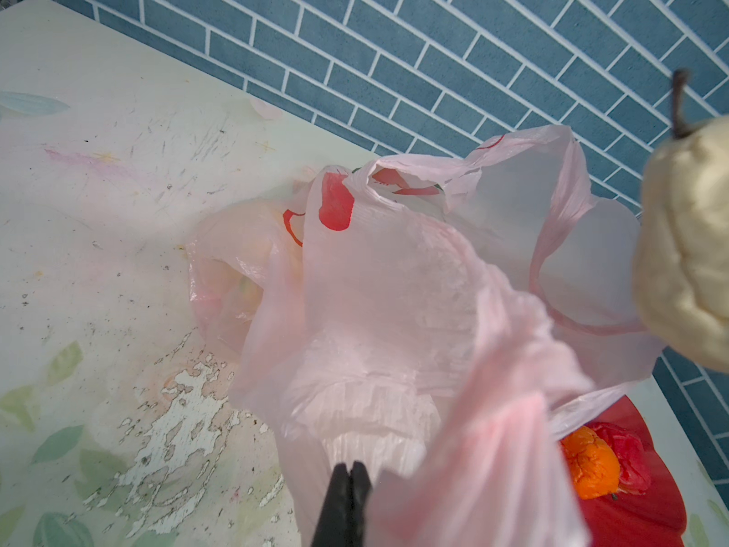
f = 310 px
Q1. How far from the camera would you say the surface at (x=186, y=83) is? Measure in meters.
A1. Approx. 0.468 m.

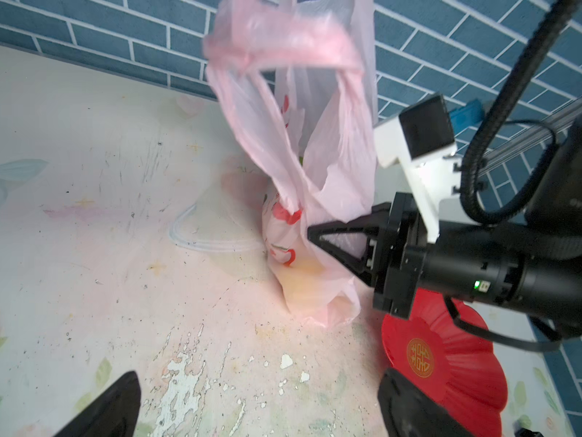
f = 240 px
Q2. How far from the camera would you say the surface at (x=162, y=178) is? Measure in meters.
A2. Approx. 0.396 m.

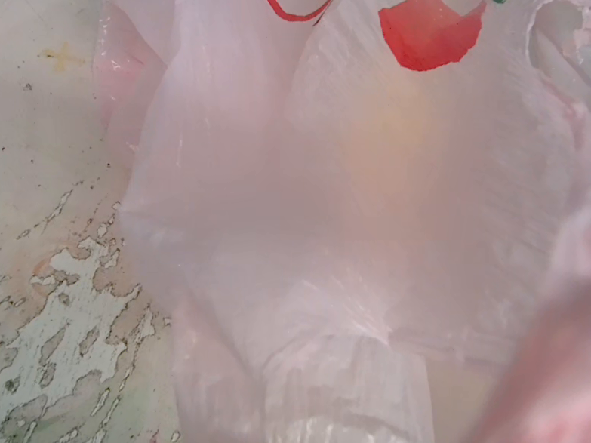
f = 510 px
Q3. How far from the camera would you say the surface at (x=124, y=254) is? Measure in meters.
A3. Approx. 0.271 m.

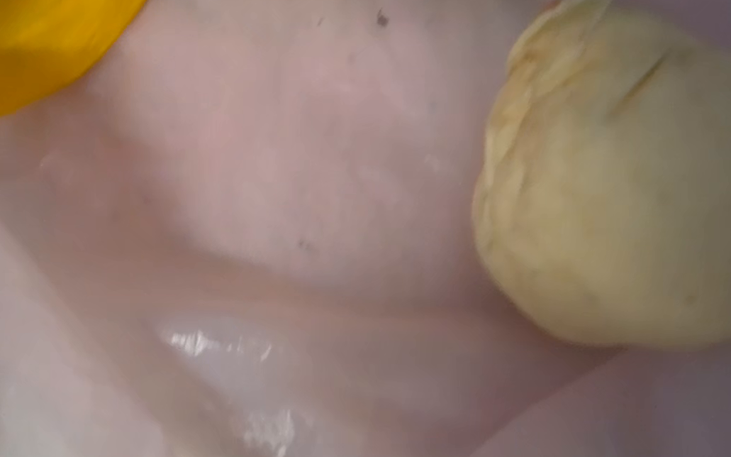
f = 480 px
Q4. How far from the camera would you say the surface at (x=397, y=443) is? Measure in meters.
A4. Approx. 0.165 m.

